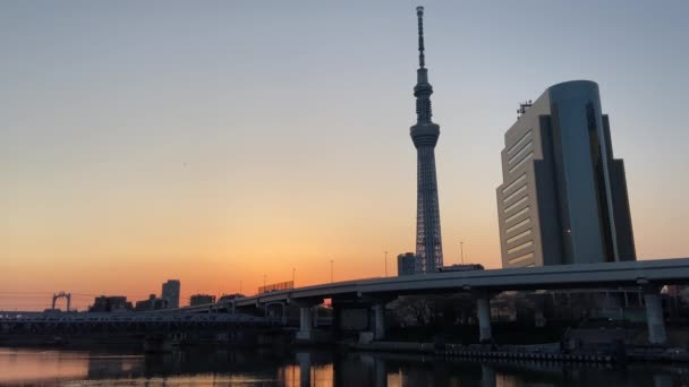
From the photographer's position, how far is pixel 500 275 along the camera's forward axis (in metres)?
75.2

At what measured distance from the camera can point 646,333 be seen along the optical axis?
243 feet

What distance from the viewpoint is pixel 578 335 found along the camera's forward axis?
76938mm

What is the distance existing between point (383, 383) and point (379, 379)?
2.69 m

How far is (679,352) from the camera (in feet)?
187

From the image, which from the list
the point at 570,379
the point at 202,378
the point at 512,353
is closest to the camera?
the point at 570,379

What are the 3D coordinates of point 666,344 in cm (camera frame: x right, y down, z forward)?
(3438, 1613, 6362)

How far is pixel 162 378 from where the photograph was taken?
56781mm

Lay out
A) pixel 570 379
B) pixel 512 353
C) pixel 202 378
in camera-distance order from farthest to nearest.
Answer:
pixel 512 353, pixel 202 378, pixel 570 379

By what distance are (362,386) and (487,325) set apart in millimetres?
35522

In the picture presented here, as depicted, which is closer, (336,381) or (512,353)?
(336,381)

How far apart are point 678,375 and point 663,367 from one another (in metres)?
6.69

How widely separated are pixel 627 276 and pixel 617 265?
1588 mm

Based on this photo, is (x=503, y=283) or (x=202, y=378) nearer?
(x=202, y=378)

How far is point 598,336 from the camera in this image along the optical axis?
74.9 m

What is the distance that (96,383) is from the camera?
173 ft

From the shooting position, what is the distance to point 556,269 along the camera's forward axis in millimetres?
71000

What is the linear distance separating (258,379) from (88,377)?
17623 millimetres

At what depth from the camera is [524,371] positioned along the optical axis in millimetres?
54500

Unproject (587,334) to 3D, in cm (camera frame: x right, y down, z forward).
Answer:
(3132, 1818, 7688)

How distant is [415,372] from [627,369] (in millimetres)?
18937

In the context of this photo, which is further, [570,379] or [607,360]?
[607,360]

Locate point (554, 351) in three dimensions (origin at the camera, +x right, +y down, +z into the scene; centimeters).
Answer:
(2290, 1722, 6500)
